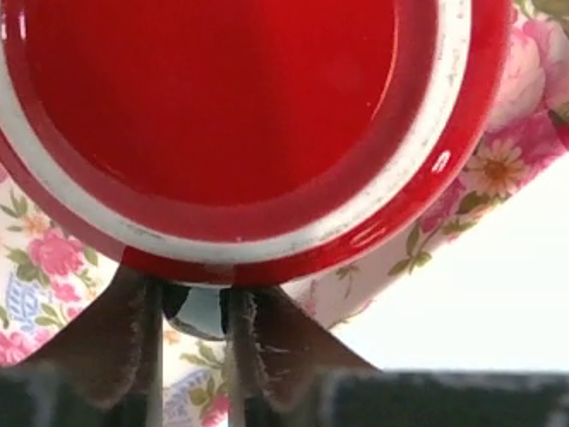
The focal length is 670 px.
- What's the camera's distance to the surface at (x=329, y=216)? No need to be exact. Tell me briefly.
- The surface at (x=329, y=216) sits about 10 cm away.
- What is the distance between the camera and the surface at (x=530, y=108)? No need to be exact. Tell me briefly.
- 18 cm, roughly.
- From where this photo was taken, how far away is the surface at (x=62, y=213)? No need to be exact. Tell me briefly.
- 10 cm or so.
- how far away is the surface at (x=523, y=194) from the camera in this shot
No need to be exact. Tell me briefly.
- Estimated at 19 cm.
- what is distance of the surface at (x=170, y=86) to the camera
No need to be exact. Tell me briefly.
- About 10 cm.
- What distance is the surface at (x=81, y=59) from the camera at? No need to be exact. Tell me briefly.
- About 10 cm from the camera.
